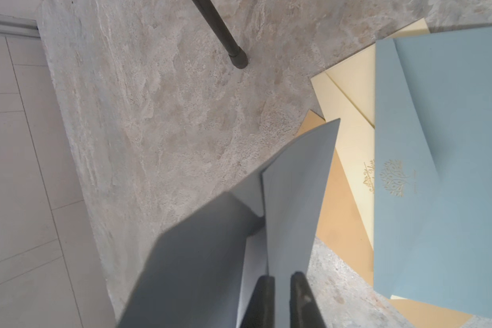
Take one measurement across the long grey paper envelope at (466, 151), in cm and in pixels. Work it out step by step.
Physical size ≈ 22.8 cm
Edge pixels: (465, 312), (468, 29)
Size in the image = √((468 − 465)² + (312 − 29)²) = 283 px
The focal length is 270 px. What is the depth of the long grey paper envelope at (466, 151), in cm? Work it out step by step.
Distance = focal length × physical size ÷ size in the image = 270 × 22.8 ÷ 283 = 21.8 cm
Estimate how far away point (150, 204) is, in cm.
46.9
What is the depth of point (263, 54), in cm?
30.9
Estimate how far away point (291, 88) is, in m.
0.30
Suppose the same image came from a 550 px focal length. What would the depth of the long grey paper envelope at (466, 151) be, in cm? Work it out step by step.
Distance = focal length × physical size ÷ size in the image = 550 × 22.8 ÷ 283 = 44.3 cm
